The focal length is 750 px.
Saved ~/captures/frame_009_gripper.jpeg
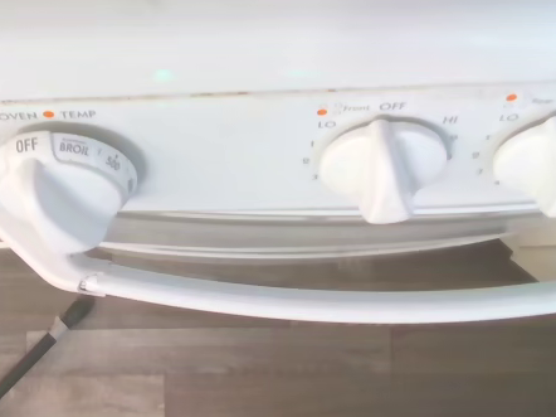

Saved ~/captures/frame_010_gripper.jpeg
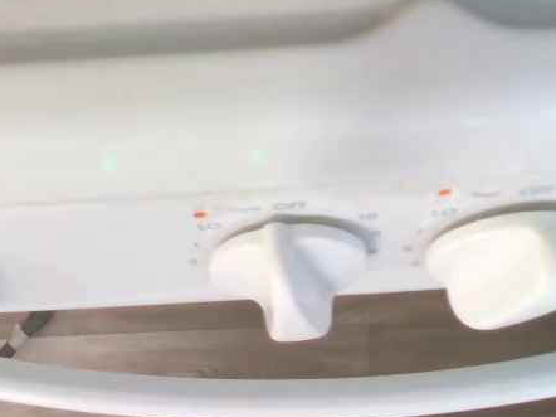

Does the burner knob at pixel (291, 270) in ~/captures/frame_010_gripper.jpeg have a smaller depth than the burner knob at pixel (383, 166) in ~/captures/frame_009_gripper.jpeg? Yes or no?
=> Yes.
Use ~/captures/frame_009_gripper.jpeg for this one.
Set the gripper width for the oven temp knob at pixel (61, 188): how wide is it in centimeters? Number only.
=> 5
